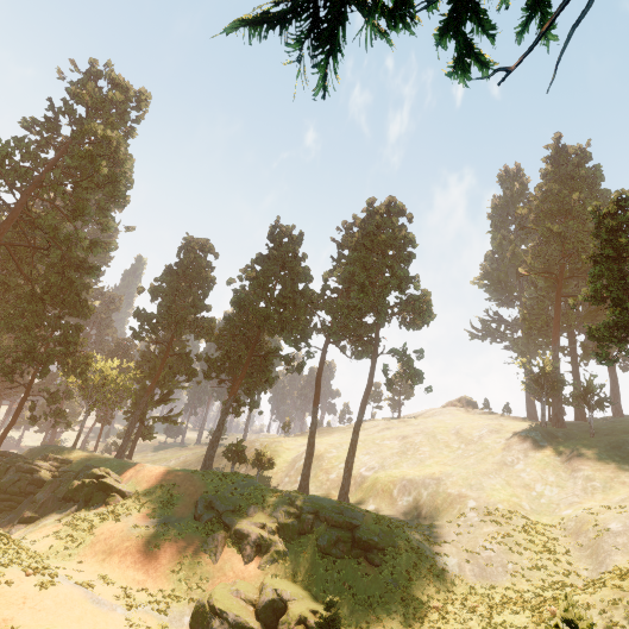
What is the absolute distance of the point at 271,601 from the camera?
23014mm

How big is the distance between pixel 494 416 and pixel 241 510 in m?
49.9

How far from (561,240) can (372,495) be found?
45.2 metres

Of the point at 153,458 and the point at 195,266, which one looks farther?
the point at 153,458

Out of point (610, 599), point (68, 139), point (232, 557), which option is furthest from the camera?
point (68, 139)

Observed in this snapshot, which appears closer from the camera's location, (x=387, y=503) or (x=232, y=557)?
(x=232, y=557)

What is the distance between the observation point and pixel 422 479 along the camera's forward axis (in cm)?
4028

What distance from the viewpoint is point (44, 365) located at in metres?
42.4

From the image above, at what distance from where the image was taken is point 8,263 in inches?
1815

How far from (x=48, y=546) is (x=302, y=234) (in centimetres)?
3762

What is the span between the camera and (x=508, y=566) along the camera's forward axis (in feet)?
87.8

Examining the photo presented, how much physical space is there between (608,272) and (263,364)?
117 feet

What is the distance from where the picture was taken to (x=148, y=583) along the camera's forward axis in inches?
982

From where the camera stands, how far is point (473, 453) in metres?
45.8

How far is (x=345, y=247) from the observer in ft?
165

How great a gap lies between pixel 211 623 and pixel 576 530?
86.0 ft

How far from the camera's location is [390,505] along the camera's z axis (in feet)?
127

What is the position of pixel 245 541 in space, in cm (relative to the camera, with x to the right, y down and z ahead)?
(-498, 1656, 2833)

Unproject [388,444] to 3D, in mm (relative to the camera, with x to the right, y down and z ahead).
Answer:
(10563, 18315, 54179)

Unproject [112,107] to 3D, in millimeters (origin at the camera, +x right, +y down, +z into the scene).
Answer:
(-25915, -26676, 48923)

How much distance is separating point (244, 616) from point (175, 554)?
24.0 ft

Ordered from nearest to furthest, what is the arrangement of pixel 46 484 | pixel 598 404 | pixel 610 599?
1. pixel 610 599
2. pixel 46 484
3. pixel 598 404

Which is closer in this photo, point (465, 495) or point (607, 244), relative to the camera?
point (607, 244)
